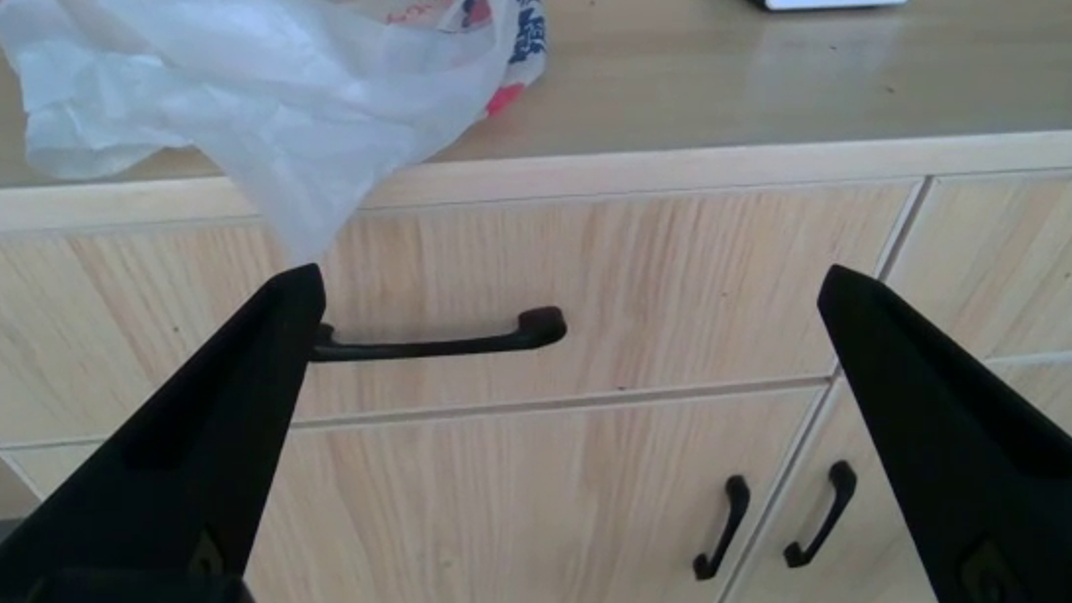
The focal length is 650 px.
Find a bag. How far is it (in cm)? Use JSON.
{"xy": [275, 54], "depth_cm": 17.8}
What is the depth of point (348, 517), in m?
0.39
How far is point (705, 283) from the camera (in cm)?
28.4
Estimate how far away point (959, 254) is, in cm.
29.4
